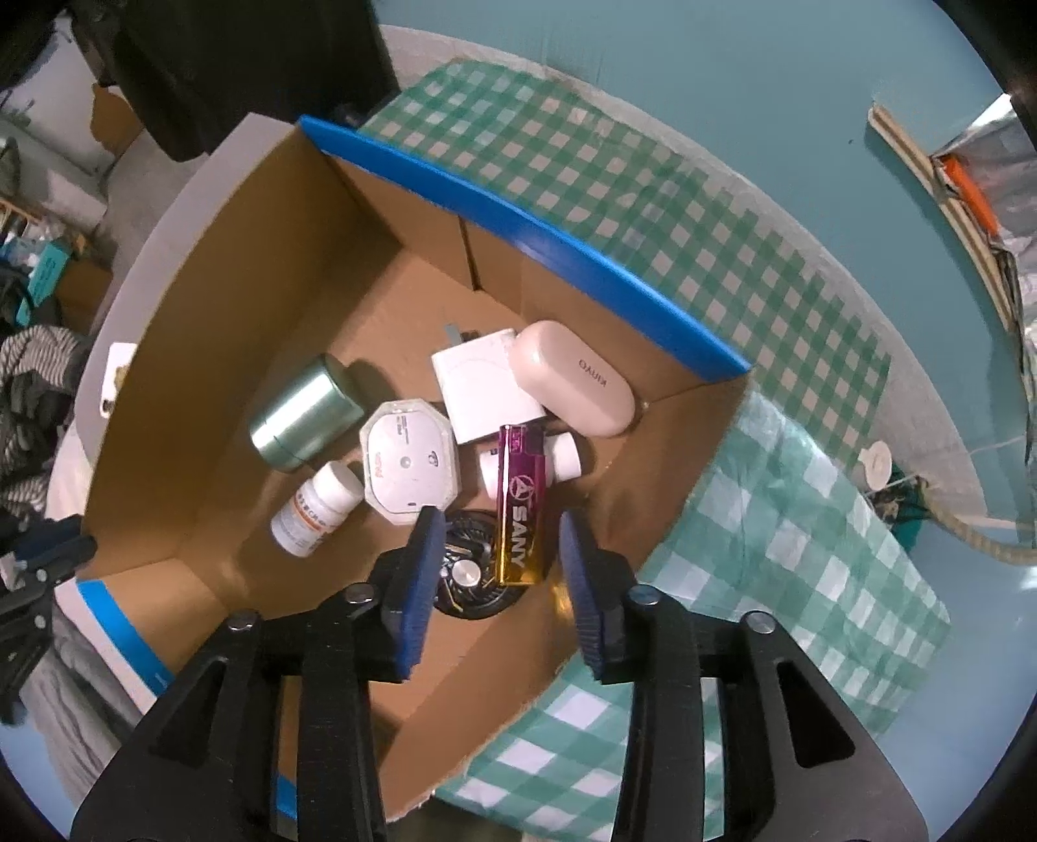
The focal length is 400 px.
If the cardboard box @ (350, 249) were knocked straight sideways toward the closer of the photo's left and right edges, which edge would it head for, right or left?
left
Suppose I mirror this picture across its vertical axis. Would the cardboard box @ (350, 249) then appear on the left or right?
right
